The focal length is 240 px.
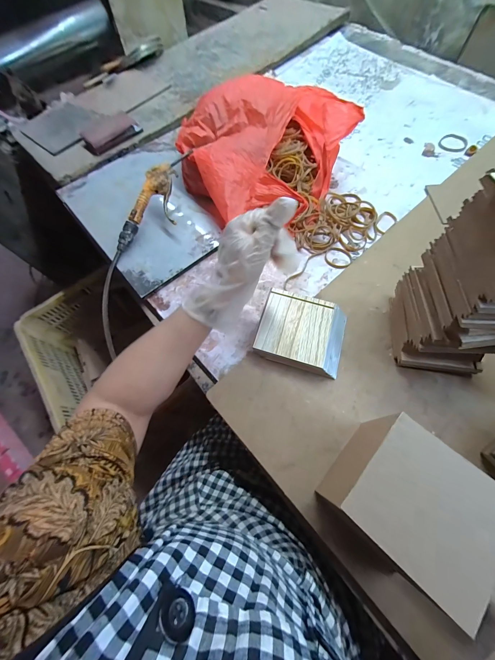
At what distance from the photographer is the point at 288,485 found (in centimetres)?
31.4

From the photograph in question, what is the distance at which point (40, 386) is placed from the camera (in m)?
0.764

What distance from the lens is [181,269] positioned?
466mm

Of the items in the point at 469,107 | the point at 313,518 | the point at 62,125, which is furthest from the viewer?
the point at 62,125

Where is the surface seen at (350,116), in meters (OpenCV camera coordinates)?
(0.195, -0.405, 0.464)

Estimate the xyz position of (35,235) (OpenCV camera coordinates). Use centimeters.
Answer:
(-82.9, -36.7, 95.6)

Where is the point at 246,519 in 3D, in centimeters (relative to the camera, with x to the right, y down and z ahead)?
(-0.1, 25.6, 33.2)

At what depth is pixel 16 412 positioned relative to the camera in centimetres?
112.0

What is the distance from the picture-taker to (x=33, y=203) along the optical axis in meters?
0.882

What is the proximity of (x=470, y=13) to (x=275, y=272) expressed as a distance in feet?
5.533

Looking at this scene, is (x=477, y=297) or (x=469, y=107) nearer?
(x=477, y=297)

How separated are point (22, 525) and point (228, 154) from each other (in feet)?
1.824

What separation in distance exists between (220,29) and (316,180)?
2.871ft

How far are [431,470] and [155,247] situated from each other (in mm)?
536

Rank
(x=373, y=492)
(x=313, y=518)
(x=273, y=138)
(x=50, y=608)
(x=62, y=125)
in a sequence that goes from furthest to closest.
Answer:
(x=62, y=125)
(x=273, y=138)
(x=313, y=518)
(x=373, y=492)
(x=50, y=608)

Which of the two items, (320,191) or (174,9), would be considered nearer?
(320,191)

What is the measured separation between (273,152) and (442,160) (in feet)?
1.269

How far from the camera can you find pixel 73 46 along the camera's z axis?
0.849 meters

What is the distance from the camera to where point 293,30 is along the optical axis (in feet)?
2.594

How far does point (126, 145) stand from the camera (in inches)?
25.06

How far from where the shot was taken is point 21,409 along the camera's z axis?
112.5cm

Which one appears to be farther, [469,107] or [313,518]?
[469,107]

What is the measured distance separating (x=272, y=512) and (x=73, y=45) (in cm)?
147.3
